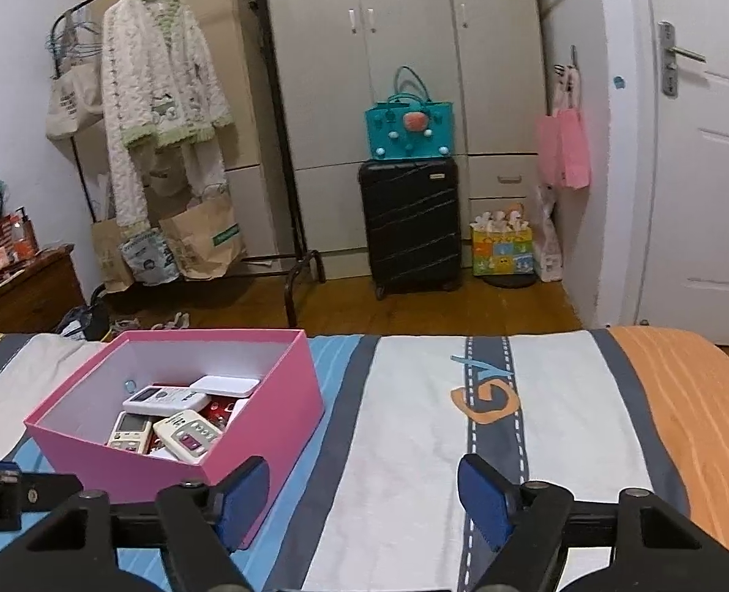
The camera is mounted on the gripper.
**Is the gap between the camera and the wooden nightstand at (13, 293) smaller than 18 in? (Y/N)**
N

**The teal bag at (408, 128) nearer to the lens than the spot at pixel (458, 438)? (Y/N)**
N

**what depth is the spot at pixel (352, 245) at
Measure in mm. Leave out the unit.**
1892

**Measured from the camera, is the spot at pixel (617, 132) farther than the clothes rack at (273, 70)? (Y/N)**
N

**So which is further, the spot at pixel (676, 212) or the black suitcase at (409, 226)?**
black suitcase at (409, 226)

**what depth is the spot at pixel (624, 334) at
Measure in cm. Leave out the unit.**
59.7

